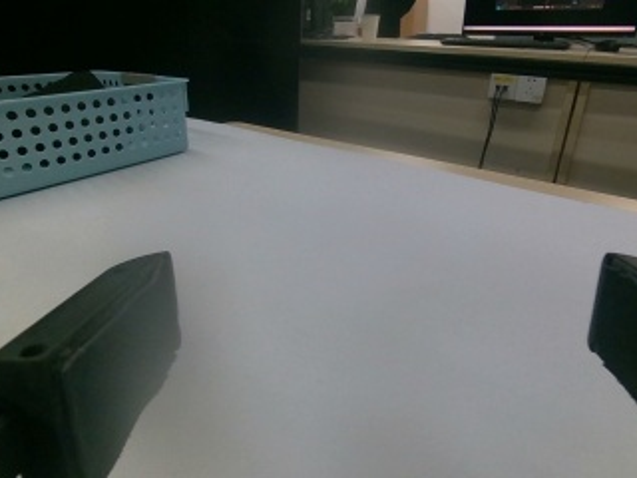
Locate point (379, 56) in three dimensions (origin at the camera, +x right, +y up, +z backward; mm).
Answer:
(225, 669, -1575)

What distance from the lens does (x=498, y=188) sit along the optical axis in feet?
1.426

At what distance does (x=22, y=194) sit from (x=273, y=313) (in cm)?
31.1

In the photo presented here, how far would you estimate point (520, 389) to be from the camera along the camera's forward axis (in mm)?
196

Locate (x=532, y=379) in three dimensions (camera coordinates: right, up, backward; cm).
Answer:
(10.3, -6.7, -20.1)

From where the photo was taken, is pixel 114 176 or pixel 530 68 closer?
pixel 114 176

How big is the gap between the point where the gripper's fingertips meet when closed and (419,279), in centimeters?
17.7

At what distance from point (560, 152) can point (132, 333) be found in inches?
61.55

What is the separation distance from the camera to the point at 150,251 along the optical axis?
12.46 inches

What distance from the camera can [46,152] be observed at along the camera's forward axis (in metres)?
0.415

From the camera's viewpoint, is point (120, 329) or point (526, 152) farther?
point (526, 152)

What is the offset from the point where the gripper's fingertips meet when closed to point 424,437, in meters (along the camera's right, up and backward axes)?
(0.028, -0.073, -0.063)

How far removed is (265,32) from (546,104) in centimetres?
91.6

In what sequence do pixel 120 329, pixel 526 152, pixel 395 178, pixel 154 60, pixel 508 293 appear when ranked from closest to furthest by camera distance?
pixel 120 329 → pixel 508 293 → pixel 395 178 → pixel 154 60 → pixel 526 152

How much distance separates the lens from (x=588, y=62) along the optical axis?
1220 mm

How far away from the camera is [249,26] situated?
1302 mm

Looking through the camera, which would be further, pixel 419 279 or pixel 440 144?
pixel 440 144

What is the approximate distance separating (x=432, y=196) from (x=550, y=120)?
1184 mm

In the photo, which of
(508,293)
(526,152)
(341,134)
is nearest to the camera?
(508,293)

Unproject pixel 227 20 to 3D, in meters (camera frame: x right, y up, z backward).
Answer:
(-0.257, 0.624, -1.248)

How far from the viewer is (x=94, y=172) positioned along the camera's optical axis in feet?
1.496

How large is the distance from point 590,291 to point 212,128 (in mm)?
552

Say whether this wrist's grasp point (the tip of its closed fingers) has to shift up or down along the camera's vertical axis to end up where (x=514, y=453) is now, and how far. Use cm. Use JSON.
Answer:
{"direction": "down", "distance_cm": 7.7}

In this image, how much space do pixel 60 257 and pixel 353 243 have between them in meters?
0.207

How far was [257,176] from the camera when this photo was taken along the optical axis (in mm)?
462

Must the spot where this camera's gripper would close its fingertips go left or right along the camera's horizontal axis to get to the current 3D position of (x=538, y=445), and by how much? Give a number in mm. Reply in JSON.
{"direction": "right", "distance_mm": 74}

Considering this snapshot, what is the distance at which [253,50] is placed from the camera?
1.339 meters
